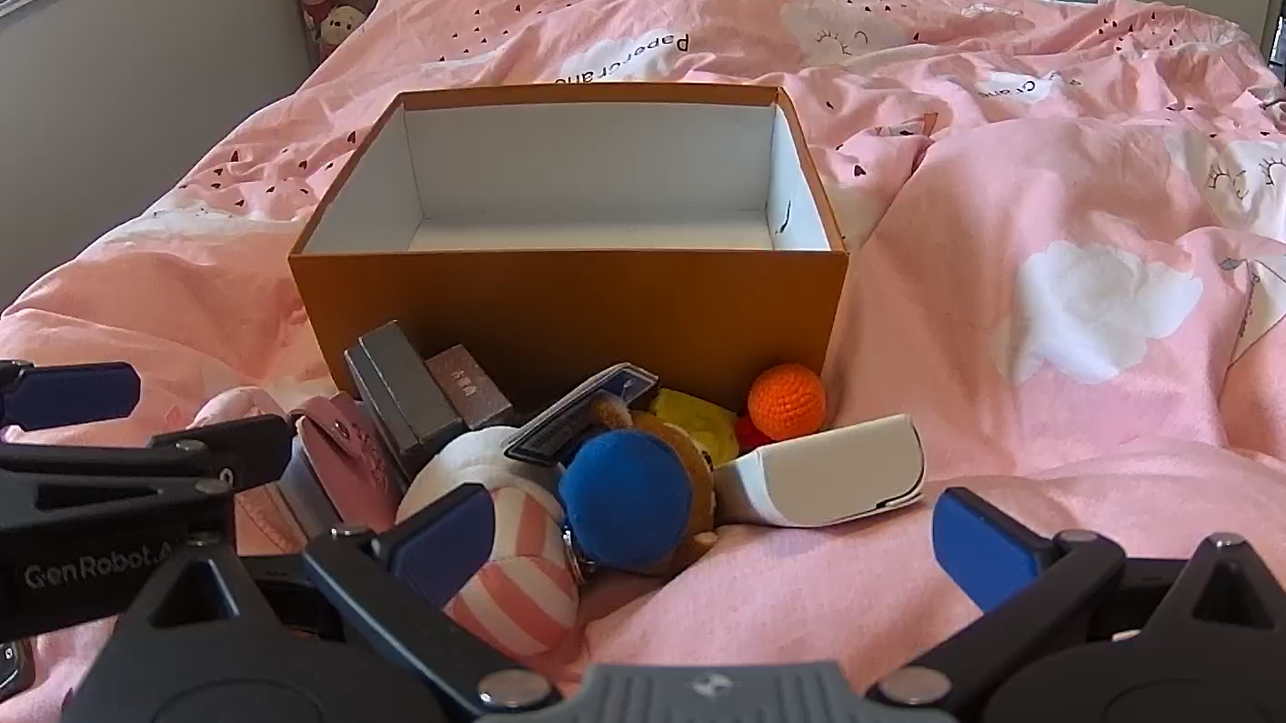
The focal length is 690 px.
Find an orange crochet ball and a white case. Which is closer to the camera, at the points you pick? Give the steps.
Orange crochet ball: pixel (786, 399), depth ≈ 35.6 cm
White case: pixel (828, 471), depth ≈ 23.1 cm
Comparison: 23.1 < 35.6
Answer: white case
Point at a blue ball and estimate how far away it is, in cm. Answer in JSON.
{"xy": [628, 497], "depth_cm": 24.0}
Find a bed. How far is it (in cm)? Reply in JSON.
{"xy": [1136, 190], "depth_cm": 40.4}
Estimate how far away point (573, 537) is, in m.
0.247
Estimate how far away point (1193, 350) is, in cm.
27.4
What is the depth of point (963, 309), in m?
0.416
